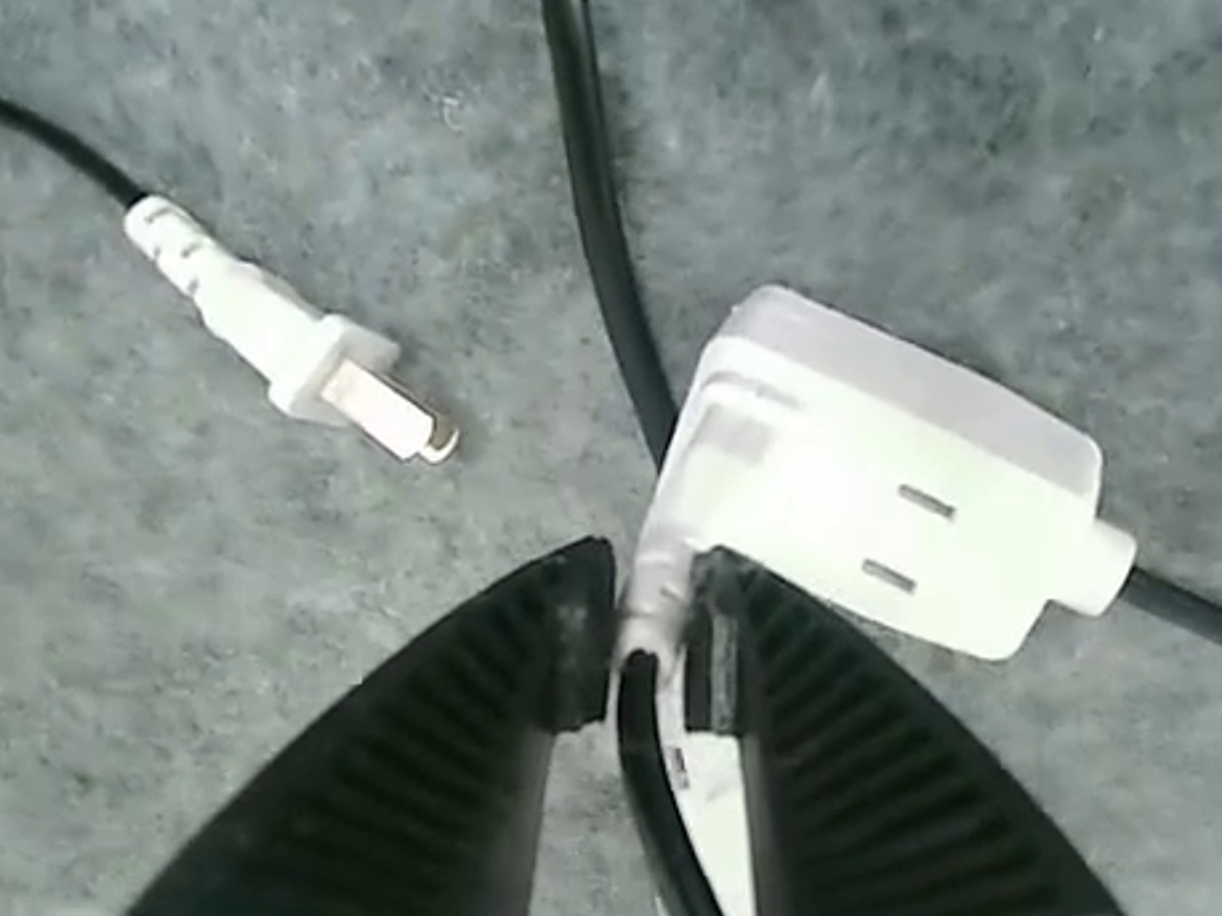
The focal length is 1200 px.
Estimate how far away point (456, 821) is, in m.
0.09
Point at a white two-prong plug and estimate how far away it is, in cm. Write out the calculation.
Location: (320, 360)
Edge pixels: (147, 257), (451, 449)
Span in the image = sqrt((451 - 147)^2 + (449 - 257)^2) = 360 px
Real span ≈ 4.8 cm
Distance from the camera = focal length * real span / span in the image = 1200 * 4.8 / 360 = 16.0 cm
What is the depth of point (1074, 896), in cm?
8.4
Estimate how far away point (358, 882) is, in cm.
8.2
